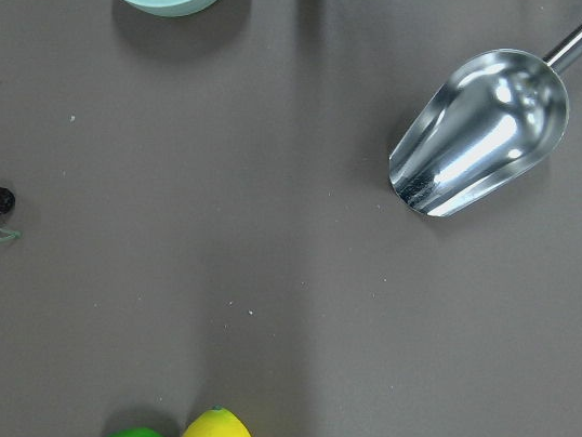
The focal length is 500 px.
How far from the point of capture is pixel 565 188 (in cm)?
41.9

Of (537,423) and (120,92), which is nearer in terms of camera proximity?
(537,423)

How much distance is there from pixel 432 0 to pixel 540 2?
0.309ft

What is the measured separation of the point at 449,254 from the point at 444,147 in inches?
3.56

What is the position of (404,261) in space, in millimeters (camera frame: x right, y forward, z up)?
(96, 428, -36)

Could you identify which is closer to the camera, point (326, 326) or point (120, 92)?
point (326, 326)

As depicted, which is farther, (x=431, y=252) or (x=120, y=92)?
(x=120, y=92)

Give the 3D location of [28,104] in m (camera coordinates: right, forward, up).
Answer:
(-0.252, 0.478, 0.110)

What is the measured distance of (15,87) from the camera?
1.577 ft

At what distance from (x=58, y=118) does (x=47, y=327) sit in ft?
0.636

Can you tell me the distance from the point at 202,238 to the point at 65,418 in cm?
19.8

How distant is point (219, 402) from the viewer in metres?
0.433

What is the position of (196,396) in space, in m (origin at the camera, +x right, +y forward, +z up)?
(-0.081, 0.436, -0.153)

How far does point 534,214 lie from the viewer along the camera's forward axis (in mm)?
420

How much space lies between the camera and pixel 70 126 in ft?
1.545

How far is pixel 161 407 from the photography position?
17.24 inches

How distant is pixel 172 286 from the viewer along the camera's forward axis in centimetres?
44.7

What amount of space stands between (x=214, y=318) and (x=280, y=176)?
0.137 meters

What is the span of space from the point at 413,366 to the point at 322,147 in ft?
0.661

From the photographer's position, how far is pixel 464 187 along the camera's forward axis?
409mm

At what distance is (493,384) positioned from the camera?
0.411 m
